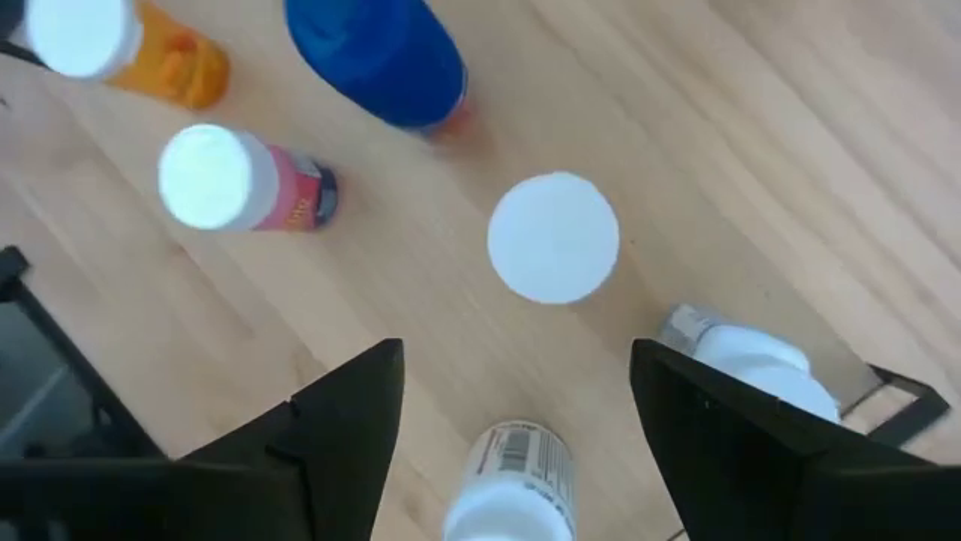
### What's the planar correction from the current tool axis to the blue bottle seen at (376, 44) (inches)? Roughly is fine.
To line the gripper up with the blue bottle seen at (376, 44) in its own frame, it should move 2 inches left and 3 inches up.

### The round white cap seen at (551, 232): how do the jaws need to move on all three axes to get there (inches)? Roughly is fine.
In the end effector's own frame, reaching the round white cap seen at (551, 232) takes a move of 1 inch right, 0 inches up and 3 inches forward.

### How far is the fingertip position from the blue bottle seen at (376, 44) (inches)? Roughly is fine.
The blue bottle seen at (376, 44) lies roughly 4 inches from the fingertips.

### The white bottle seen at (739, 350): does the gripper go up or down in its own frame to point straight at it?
In the gripper's own frame, pointing straight at the white bottle seen at (739, 350) requires the gripper to move down.

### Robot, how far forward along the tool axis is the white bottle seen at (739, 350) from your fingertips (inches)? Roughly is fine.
Moving straight along its axis, the tool tip reaches the level of the white bottle seen at (739, 350) after 2 inches.

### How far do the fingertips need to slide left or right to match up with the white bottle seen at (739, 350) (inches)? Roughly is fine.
The lateral offset of the white bottle seen at (739, 350) from the gripper fingertips is 3 inches right.

